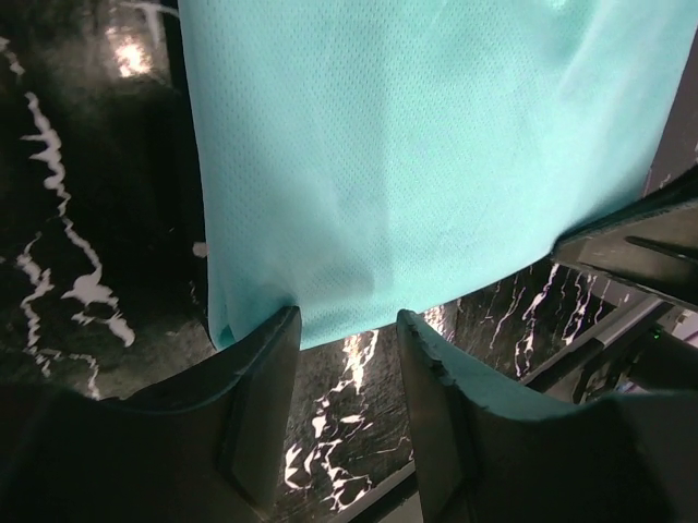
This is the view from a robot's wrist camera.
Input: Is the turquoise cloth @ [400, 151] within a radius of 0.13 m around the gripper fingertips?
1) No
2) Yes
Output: 2
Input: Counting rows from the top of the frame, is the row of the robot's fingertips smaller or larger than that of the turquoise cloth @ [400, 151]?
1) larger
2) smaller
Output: 1
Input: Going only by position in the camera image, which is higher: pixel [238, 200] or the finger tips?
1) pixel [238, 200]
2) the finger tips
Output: 1
